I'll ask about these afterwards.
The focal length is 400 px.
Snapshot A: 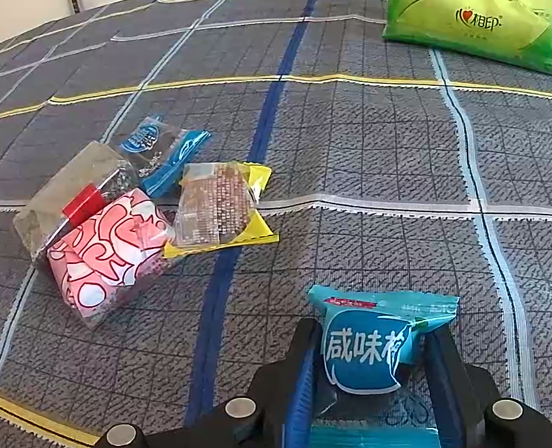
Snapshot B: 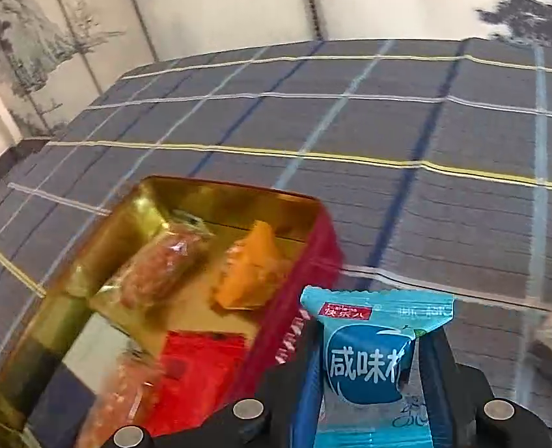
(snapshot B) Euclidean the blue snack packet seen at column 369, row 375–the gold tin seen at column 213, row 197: 0.22 m
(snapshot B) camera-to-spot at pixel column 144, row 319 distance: 0.28 m
